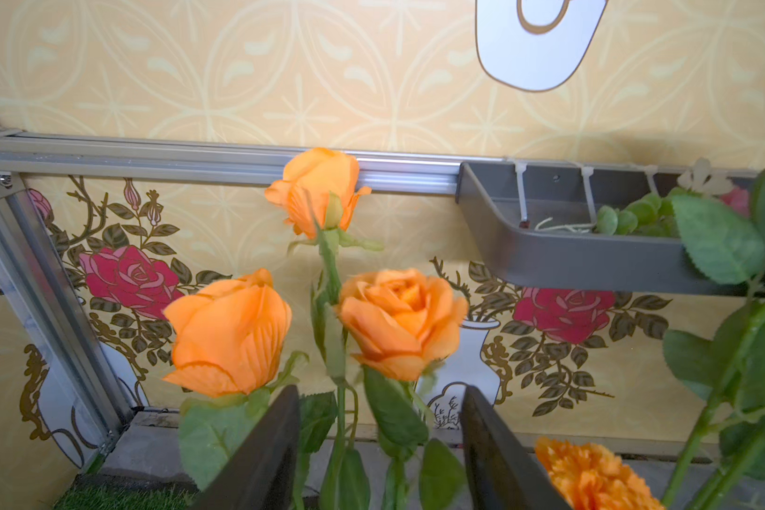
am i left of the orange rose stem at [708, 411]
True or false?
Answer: true
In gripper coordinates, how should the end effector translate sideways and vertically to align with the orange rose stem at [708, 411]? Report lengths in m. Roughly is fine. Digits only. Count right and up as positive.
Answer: [0.19, -0.08]
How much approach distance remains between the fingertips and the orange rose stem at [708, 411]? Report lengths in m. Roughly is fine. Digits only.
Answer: 0.05
